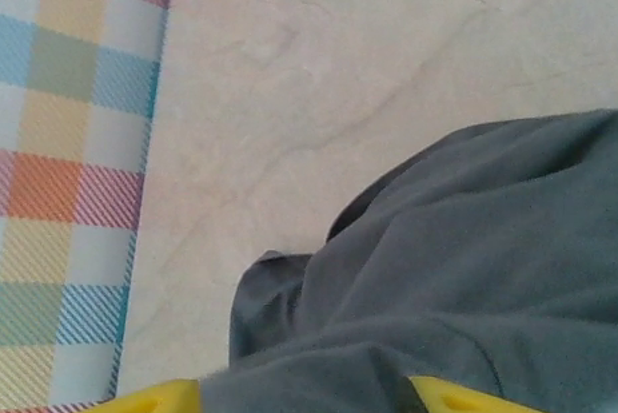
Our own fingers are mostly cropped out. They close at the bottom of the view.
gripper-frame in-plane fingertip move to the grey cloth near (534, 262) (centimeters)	right 9.7, then down 4.0
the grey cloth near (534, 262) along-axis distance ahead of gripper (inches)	4.4
